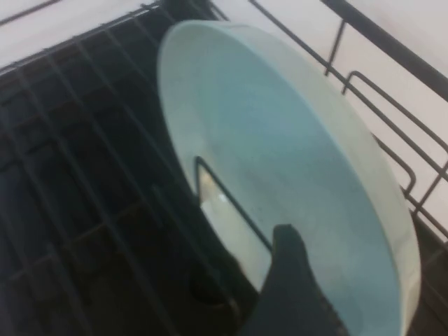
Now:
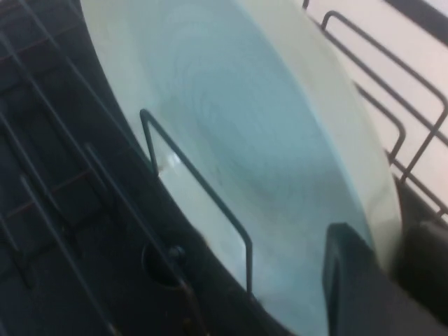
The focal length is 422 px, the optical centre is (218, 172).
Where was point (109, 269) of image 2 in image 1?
[159, 289]
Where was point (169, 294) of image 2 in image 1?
[211, 312]
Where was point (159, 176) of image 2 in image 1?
[200, 207]
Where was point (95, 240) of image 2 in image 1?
[147, 263]
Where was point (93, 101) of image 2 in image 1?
[144, 140]
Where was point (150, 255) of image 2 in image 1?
[194, 277]
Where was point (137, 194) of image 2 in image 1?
[183, 223]
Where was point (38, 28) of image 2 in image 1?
[96, 74]
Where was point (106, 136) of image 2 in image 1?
[156, 172]
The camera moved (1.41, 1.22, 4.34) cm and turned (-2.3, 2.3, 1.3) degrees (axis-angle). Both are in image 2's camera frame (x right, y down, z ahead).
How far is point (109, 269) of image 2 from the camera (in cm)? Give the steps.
Same point in image 1: (159, 289)
Lens distortion: small
Without the rotation = (159, 289) rotated by (2.3, -2.3, -1.3) degrees = (145, 273)
Disparity in x = 145 - 109 = 36 px
Pixels from centre = 145 - 218 = -73 px
Depth = (focal length * move right - pixels from centre * move ahead) / disparity = (422 * 1.41 - (-73) * 4.34) / 36 = (595.02 - (-316.82)) / 36 = 911.84 / 36 = 25.3 cm
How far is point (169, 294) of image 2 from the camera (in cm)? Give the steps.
Same point in image 1: (211, 312)
Lens distortion: small
Without the rotation = (211, 312) rotated by (2.3, -2.3, -1.3) degrees = (197, 294)
Disparity in x = 197 - 169 = 28 px
Pixels from centre = 197 - 218 = -21 px
Depth = (focal length * move right - pixels from centre * move ahead) / disparity = (422 * 1.41 - (-21) * 4.34) / 28 = (595.02 - (-91.14)) / 28 = 686.16 / 28 = 24.5 cm
